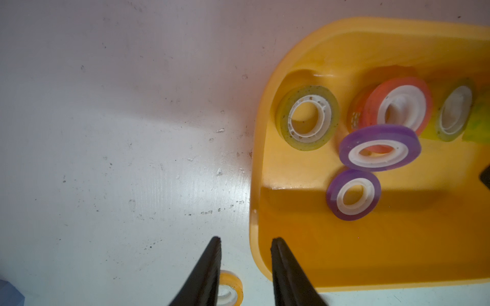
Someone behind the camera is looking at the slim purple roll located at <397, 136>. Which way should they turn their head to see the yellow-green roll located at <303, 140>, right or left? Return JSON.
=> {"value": "left"}
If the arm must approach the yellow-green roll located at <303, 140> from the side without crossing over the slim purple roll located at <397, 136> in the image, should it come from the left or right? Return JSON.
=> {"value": "left"}
